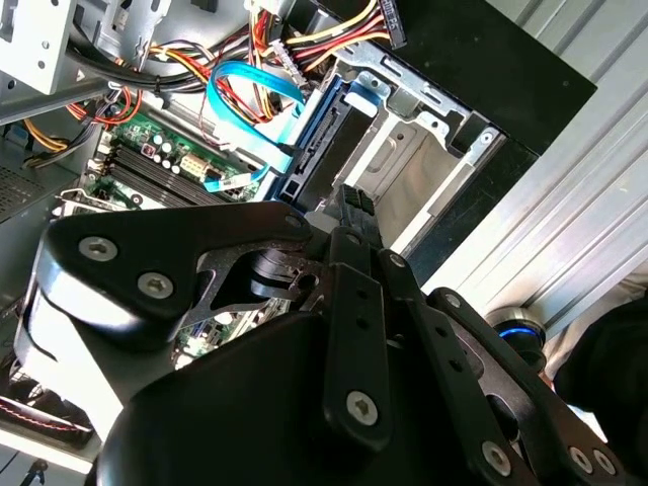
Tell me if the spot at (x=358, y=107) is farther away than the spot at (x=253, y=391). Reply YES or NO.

YES

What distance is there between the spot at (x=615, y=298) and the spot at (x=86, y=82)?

747 mm

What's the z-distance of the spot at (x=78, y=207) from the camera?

369 mm

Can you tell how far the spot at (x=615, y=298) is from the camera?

626 mm

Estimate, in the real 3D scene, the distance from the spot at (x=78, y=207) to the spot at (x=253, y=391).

375 mm

